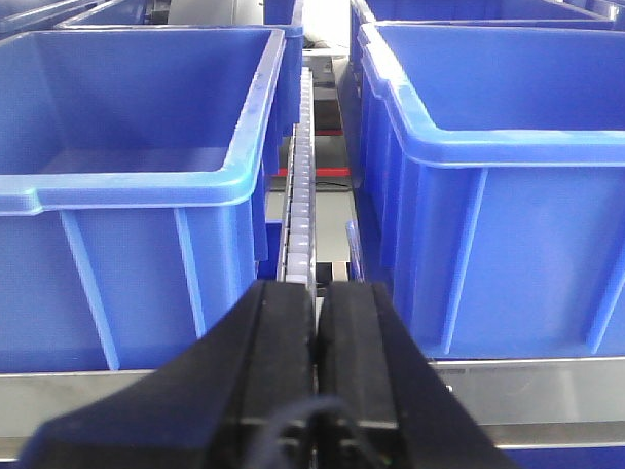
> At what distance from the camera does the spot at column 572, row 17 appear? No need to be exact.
87cm
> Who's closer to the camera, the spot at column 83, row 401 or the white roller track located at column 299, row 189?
The spot at column 83, row 401
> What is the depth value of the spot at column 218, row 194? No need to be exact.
28cm
